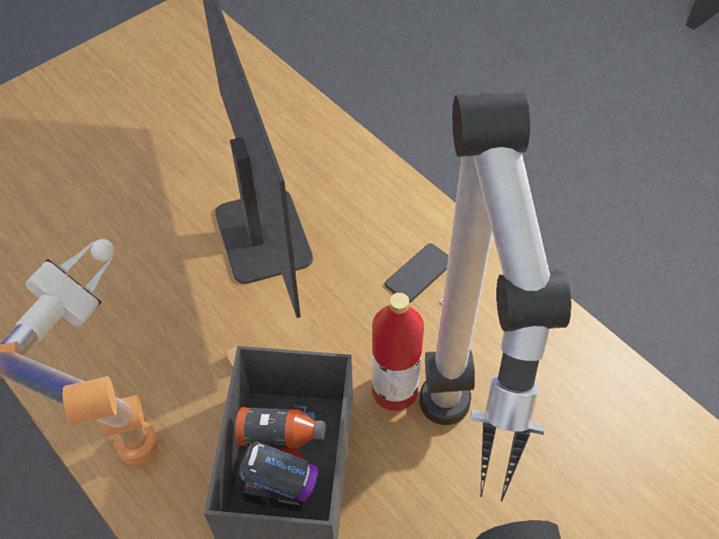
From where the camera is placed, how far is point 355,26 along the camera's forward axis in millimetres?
3383

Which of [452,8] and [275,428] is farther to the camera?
[452,8]

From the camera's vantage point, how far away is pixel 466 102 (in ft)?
3.29

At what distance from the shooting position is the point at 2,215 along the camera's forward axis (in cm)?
191.3

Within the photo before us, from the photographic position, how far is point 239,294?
1.79 meters

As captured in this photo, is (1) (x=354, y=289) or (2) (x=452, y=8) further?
(2) (x=452, y=8)

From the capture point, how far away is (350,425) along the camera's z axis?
1612 mm

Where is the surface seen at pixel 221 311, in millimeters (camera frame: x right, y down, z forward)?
(-278, 84, 1766)

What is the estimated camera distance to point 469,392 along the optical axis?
5.314ft

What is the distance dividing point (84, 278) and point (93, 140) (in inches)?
15.50

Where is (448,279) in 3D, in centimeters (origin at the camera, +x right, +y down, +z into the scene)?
(13.0, 1.5, 128.8)

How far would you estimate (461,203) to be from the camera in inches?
44.48

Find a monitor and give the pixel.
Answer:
[254, 181]

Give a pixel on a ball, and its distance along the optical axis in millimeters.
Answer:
(102, 250), 1664 millimeters

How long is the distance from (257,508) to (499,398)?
1.960ft

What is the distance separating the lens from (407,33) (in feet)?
11.01

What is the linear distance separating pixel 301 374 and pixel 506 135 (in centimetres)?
72.2

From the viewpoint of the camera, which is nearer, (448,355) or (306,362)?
(448,355)

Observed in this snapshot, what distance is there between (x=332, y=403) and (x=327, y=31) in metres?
2.08
